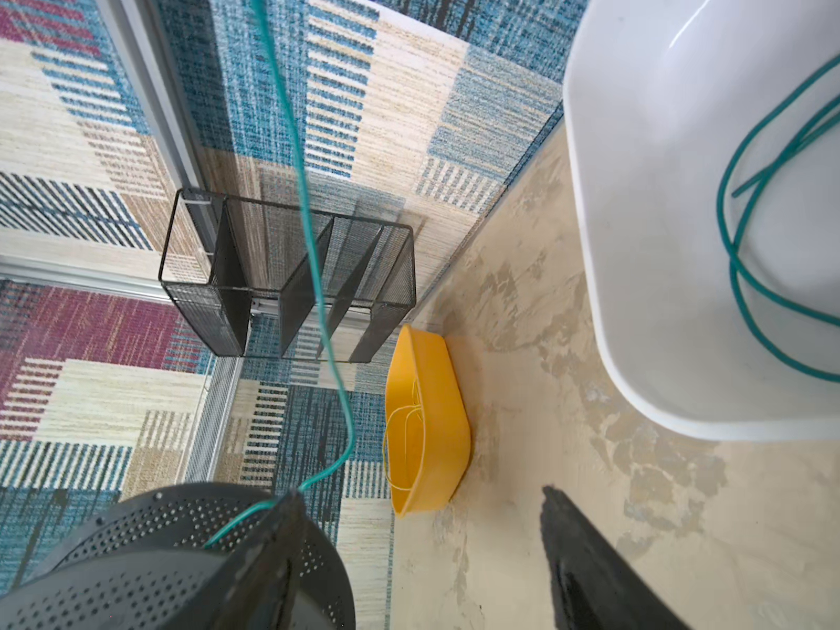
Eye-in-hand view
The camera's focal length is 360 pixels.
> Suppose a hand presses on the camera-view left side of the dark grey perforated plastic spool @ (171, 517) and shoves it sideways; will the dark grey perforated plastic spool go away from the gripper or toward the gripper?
toward the gripper
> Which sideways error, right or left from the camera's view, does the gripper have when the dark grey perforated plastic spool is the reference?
right
